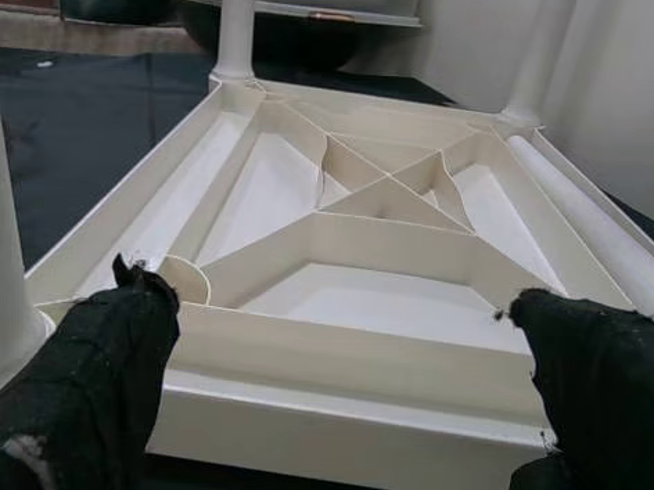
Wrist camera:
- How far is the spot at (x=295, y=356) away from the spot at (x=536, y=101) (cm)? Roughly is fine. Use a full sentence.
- The distance from the spot at (x=295, y=356) to the spot at (x=536, y=101) is 47cm.
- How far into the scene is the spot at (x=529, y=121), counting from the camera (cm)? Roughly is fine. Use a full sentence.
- The distance between the lens and the spot at (x=529, y=121) is 58cm.
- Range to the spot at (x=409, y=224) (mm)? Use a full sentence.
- The estimated depth of the spot at (x=409, y=224) from the camera is 320mm.
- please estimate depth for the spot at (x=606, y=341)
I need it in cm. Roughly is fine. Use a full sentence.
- From the viewpoint of this photo, the spot at (x=606, y=341) is 8cm away.
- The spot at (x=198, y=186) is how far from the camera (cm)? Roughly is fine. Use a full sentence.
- Looking through the camera, the spot at (x=198, y=186) is about 36cm away.
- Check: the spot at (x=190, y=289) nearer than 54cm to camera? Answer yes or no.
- yes
